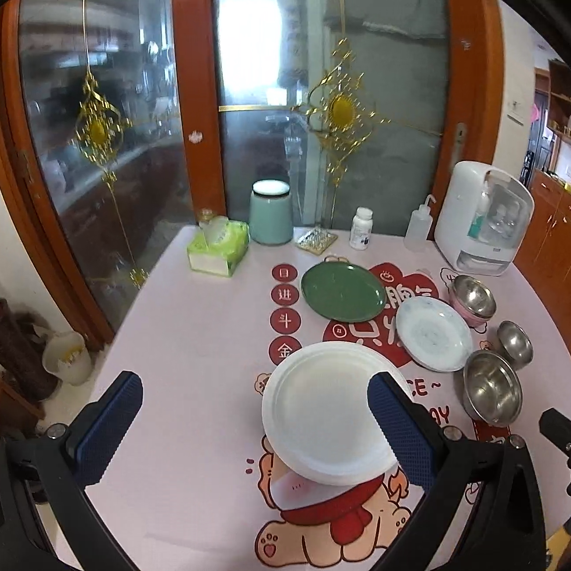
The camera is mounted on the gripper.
The side of the image the white-and-blue patterned plate at pixel 434,333 must move toward to reach the green tissue pack at pixel 217,250 is the left.
The translation of the green plate at pixel 343,291 that puts it where the white pill bottle at pixel 362,229 is, in camera coordinates, is 3.2 inches right, 6.1 inches up and 3.0 inches forward.
In camera directions, the teal canister at pixel 270,213 must be moved to the pink bowl at pixel 473,301 by 17.4 inches right, 7.9 inches down and 6.0 inches back.
The white pill bottle at pixel 362,229 is the target; the vertical direction the white-and-blue patterned plate at pixel 434,333 needs to travel in the image is up.
